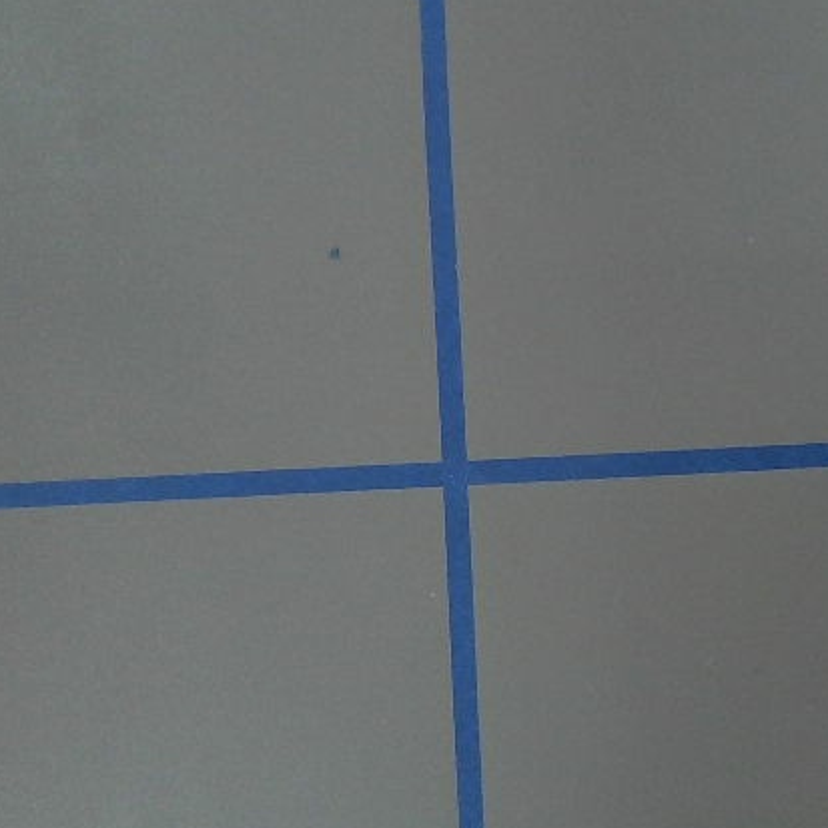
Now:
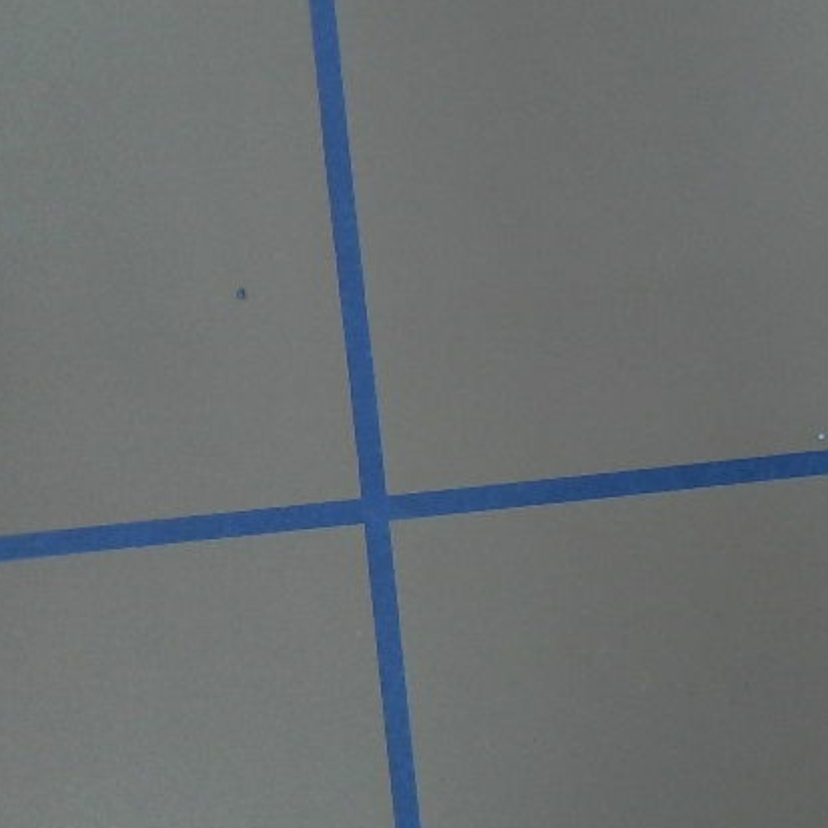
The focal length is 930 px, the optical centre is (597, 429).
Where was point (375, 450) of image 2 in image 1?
[459, 415]
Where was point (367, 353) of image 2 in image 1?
[456, 319]
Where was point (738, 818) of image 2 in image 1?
[796, 799]
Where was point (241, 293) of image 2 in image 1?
[335, 253]
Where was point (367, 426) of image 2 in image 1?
[452, 390]
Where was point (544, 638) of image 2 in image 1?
[614, 610]
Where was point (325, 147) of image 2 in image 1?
[426, 113]
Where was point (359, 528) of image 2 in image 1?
[438, 491]
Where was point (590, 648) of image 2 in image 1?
[659, 622]
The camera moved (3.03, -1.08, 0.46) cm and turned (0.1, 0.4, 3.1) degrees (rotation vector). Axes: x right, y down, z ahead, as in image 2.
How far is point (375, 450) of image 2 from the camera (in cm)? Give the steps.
Same point in image 1: (459, 415)
Lens distortion: small
Without the rotation = (459, 415) rotated by (-0.1, -0.4, -3.1) degrees = (452, 424)
Shift in x = 452 − 375 = 77 px
Pixels from centre = 452 − 597 = -145 px
Depth = (focal length × move right − pixels from centre × move ahead) / shift = (930 × 3.03 − (-145) × 0.46) / 77 = (2817.9 − (-66.7)) / 77 = 2884.6 / 77 = 37.5 cm
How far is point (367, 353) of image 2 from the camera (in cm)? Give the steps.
Same point in image 1: (456, 319)
Lens distortion: small
Without the rotation = (456, 319) rotated by (-0.1, -0.4, -3.1) degrees = (444, 328)
Shift in x = 444 − 367 = 77 px
Pixels from centre = 444 − 597 = -153 px
Depth = (focal length × move right − pixels from centre × move ahead) / shift = (930 × 3.03 − (-153) × 0.46) / 77 = (2817.9 − (-70.38)) / 77 = 2888.28 / 77 = 37.5 cm
